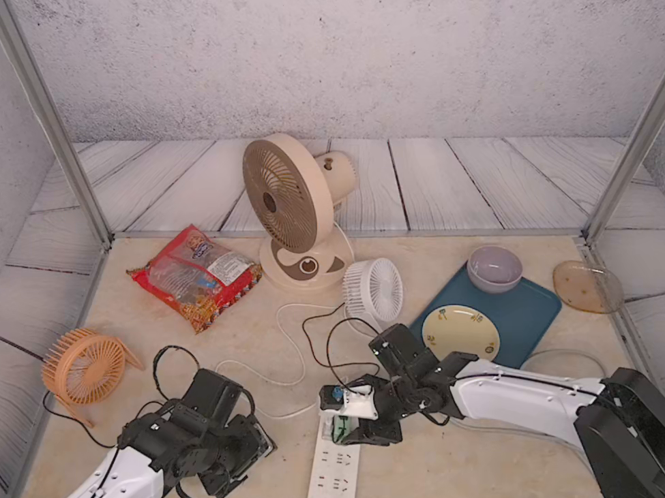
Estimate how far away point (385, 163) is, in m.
1.13
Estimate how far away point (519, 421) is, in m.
0.58
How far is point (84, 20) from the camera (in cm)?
89.3
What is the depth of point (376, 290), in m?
1.00
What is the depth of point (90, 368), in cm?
89.5
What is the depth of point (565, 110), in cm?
102.7
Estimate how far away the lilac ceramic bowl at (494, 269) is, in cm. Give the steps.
Real span ~ 12.1 cm
Edges: (465, 269), (522, 269)
Span in the image = 522 - 465 = 57 px
Focal length ~ 520 px
Depth = focal length * real span / span in the image = 520 * 12.1 / 57 = 110.4 cm
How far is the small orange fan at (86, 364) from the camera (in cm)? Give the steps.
Real span ~ 15.3 cm
Edges: (58, 334), (115, 395)
Span in the image = sqrt((115 - 58)**2 + (395 - 334)**2) = 83 px
Depth = focal length * real span / span in the image = 520 * 15.3 / 83 = 95.9 cm
